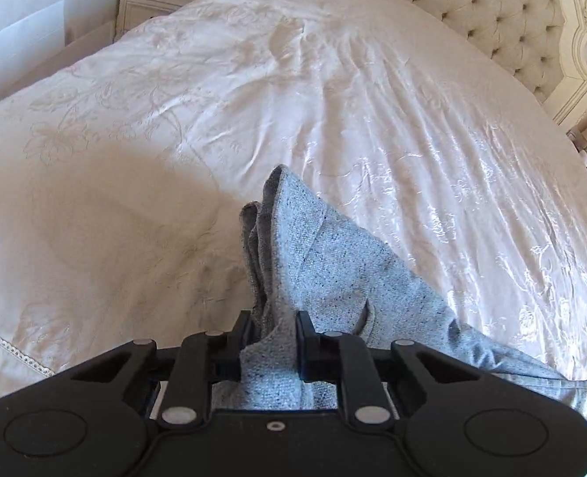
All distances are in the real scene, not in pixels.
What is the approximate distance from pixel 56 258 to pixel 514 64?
6.358ft

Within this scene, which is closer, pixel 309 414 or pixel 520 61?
pixel 309 414

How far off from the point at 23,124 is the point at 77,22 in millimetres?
1198

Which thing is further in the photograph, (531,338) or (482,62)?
(482,62)

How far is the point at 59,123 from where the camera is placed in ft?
0.844

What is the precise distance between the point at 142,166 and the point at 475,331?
357 mm

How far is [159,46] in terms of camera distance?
416mm

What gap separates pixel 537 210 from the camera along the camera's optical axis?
2.003 ft

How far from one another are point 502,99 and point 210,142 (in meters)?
1.196

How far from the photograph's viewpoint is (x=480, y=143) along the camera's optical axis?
65.6 centimetres

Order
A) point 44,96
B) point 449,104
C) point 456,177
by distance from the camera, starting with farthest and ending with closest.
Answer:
point 449,104
point 456,177
point 44,96

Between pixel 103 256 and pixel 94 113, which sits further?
pixel 94 113

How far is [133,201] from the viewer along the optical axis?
9.79 inches

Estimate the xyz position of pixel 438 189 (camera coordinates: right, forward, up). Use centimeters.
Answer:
(21.4, 44.8, 7.3)

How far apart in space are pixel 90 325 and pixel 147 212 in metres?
0.103

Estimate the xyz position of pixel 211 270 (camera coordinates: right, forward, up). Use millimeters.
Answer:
(-62, 244, -25)

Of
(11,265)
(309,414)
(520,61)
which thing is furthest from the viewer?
(520,61)

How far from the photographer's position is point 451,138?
0.585 metres

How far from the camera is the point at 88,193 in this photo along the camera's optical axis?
23.4 cm

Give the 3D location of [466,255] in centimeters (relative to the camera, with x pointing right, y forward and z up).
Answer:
(22.8, 39.0, -2.1)

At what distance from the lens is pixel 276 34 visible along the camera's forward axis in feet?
1.870

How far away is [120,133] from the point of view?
10.95 inches

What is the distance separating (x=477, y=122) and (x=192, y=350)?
905 millimetres
